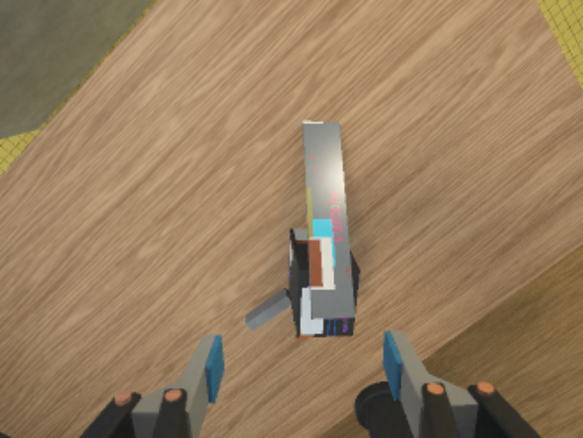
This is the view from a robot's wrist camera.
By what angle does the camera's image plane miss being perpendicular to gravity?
Around 21 degrees.
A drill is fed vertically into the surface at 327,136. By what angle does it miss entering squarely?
Around 41 degrees.
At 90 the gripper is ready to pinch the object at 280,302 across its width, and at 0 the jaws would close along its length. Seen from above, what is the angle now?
Around 35 degrees.
